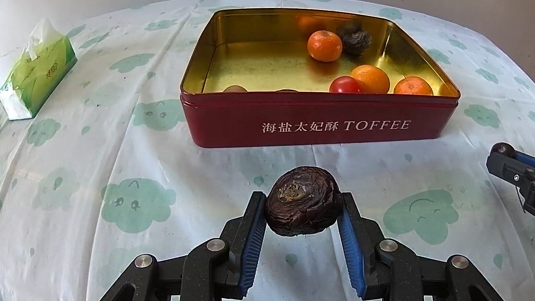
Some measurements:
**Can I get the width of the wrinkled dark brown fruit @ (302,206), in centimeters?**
roughly 3.5 cm

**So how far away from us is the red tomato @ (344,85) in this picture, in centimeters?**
roughly 21.2 cm

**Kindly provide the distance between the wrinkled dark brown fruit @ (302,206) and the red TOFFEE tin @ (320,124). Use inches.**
roughly 3.4 in

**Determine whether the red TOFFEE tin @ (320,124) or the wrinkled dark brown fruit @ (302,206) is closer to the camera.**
the wrinkled dark brown fruit

